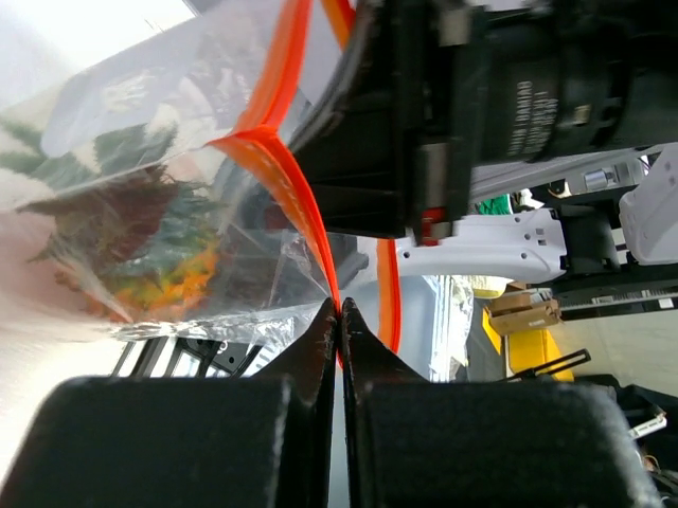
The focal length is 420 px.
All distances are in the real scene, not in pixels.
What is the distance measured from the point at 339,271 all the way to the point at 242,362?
14.5 cm

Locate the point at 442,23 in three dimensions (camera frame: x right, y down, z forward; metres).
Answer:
(0.031, -0.068, 0.124)

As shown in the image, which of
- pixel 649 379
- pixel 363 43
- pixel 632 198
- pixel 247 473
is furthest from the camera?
pixel 649 379

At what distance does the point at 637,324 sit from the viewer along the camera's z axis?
3.845 metres

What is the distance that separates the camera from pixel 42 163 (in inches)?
7.32

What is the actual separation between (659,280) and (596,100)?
0.275 meters

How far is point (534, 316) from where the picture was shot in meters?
4.003

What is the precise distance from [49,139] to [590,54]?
0.751 ft

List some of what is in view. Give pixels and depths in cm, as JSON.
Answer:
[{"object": "zipper", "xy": [278, 159], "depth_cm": 11.0}]

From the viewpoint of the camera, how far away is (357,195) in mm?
178

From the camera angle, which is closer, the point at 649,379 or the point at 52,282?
the point at 52,282

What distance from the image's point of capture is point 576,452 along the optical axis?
31 mm

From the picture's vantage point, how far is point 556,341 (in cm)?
420.8

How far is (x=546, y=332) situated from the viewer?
4136 mm

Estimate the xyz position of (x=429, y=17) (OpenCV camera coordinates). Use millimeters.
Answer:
(27, -71, 125)

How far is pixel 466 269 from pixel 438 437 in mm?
334

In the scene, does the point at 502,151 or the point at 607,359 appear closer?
the point at 502,151

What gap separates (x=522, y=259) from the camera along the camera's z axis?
33.8 centimetres
